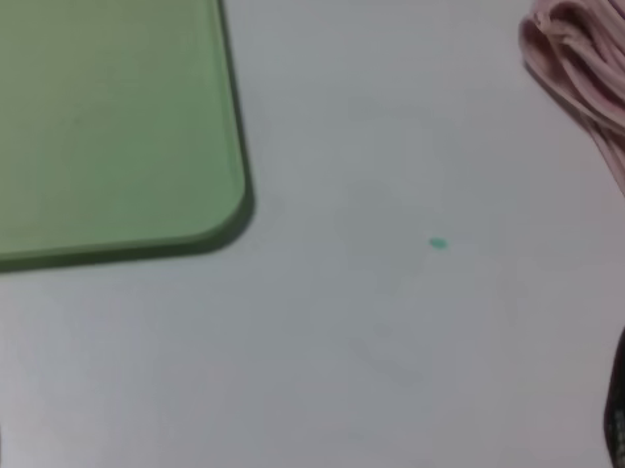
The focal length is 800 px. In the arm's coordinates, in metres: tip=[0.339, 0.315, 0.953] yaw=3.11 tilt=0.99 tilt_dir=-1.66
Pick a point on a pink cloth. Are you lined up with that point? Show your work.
Pink cloth: pixel (601, 34)
Where the gripper would land if lowered vertically: below the image
Offset right in the image ≈ 0.193 m
Offset up in the image ≈ 0.268 m
Image right, in the arm's axes = (cos(yaw), sin(yaw)) = (cos(3.11), sin(3.11)) = (-1.000, 0.032)
Image up, in the arm's axes = (-sin(yaw), cos(yaw)) = (-0.032, -1.000)
Move = offset right * image right + offset up * image up = 0.193 * (-1.000, 0.032) + 0.268 * (-0.032, -1.000) = (-0.202, -0.262) m
New position = tip + move = (0.339, 0.315) + (-0.202, -0.262) = (0.137, 0.053) m
Length of the move = sqrt((-0.202)^2 + (-0.262)^2) = 0.331 m
Lined up (within 0.02 m)? 0.331 >= 0.02, so no
